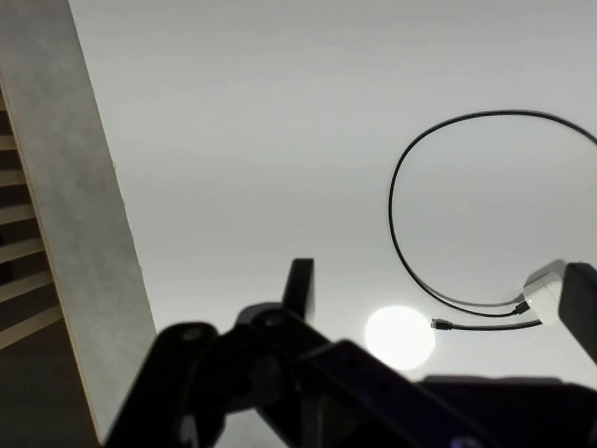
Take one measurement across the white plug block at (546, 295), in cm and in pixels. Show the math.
Real span ≈ 5.0 cm
Edge pixels: (538, 279), (558, 317)
Span in pixels = √((558 − 538)² + (317 − 279)²) = 43 px
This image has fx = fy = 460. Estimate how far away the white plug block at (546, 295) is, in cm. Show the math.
Distance from the camera = focal length × real span ÷ span in pixels = 460 × 5.0 ÷ 43 = 53.5 cm
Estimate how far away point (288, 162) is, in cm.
57.6
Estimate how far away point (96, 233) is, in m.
0.682
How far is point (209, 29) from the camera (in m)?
0.553
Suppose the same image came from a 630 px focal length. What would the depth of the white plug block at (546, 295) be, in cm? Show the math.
Distance from the camera = focal length × real span ÷ span in pixels = 630 × 5.0 ÷ 43 = 73.3 cm
